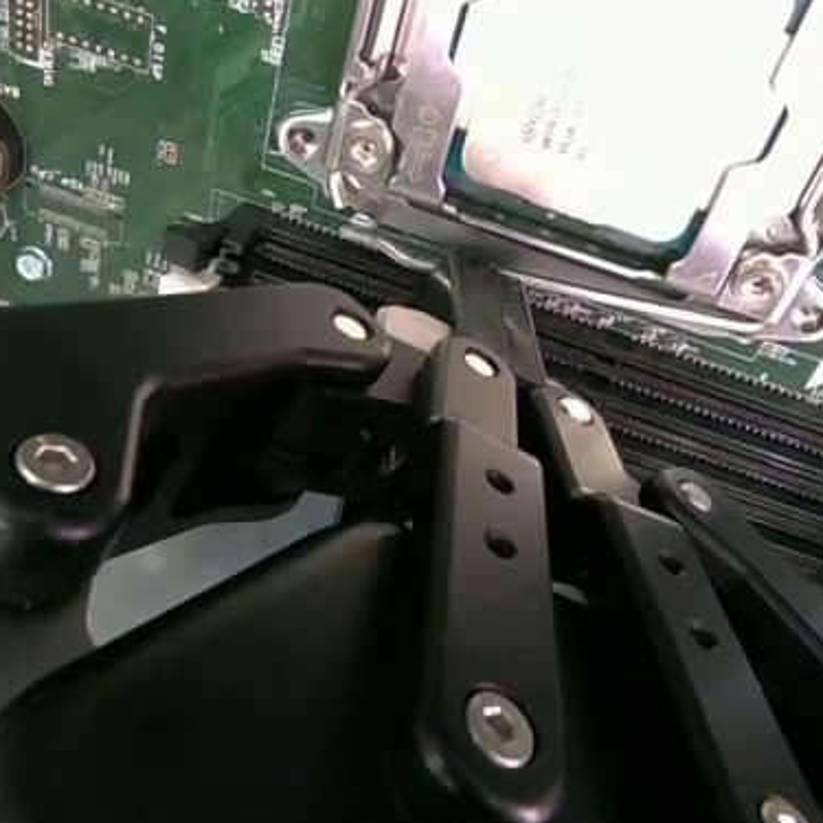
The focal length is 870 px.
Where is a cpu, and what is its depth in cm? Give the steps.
Pixel: (644, 69)
Opposite edges: (486, 24), (770, 136)
Size in pixels = sqrt((770 - 486)**2 + (136 - 24)**2) = 305 px
Actual size ~ 4.6 cm
Depth = focal length * actual size / size in pixels = 870 * 4.6 / 305 = 13.1 cm
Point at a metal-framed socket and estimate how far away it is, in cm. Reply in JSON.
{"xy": [393, 82], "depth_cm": 14.1}
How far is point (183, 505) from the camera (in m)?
0.104
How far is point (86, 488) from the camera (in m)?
0.073
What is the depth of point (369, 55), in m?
0.140
